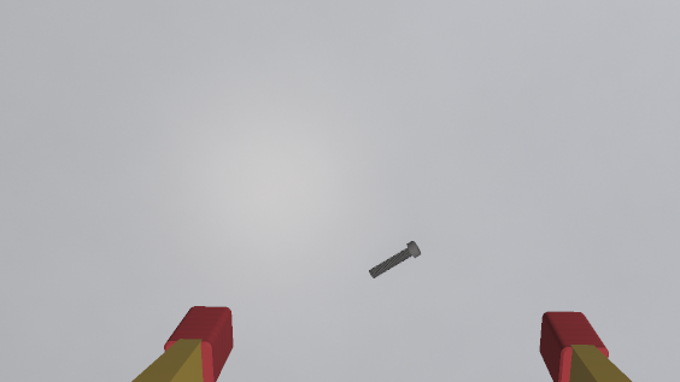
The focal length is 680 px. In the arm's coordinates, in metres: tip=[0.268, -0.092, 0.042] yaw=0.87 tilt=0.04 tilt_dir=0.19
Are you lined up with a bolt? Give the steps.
Bolt: pixel (396, 259)
Where the gripper would land: (381, 214)
Gap right in the image ~ 0.006 m
Gap up in the image ~ -0.016 m
Image right, in the arm's axes = (cos(yaw), sin(yaw)) = (cos(0.87), sin(0.87)) = (0.645, 0.764)
Image up, in the arm's axes = (-sin(yaw), cos(yaw)) = (-0.764, 0.645)
Move = gap right * image right + gap up * image up = 0.006 * (0.645, 0.764) + (-0.016) * (-0.764, 0.645) = (0.016, -0.006) m
New position = tip + move = (0.268, -0.092) + (0.016, -0.006) = (0.284, -0.098) m
Distance to move = sqrt(0.016**2 + (-0.006)**2) = 0.017 m
Lined up (within 0.02 m)? 0.017 < 0.02, so yes
